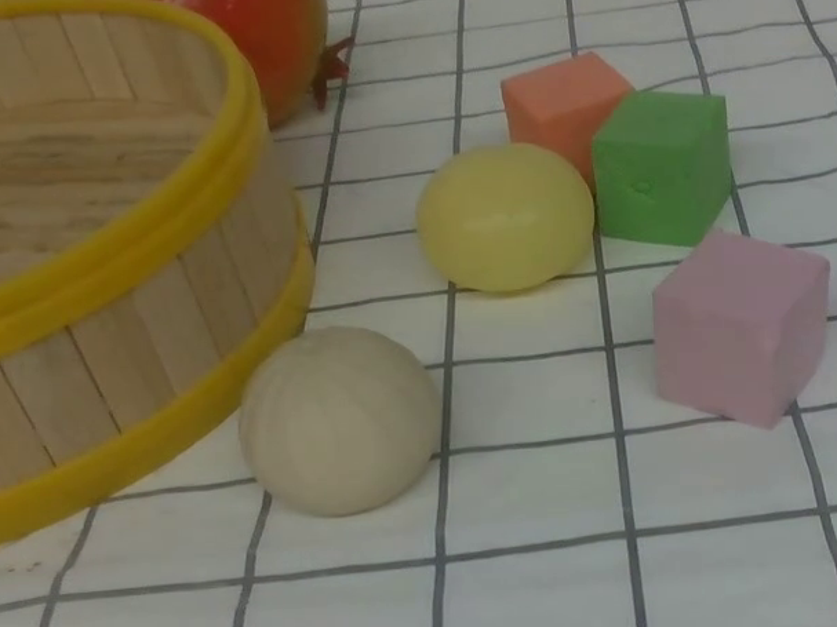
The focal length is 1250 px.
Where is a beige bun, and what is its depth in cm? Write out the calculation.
Position in the image: (337, 419)
Opposite edges: (239, 421), (440, 421)
Size in pixels = 440 - 239 = 201 px
True size ≈ 5.0 cm
Distance = focal length × true size / size in pixels = 1250 × 5.0 / 201 = 31.1 cm
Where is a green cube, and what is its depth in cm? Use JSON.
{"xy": [663, 164], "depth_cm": 38.0}
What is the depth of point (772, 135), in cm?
44.1
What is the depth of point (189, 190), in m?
0.316
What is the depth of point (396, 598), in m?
0.301
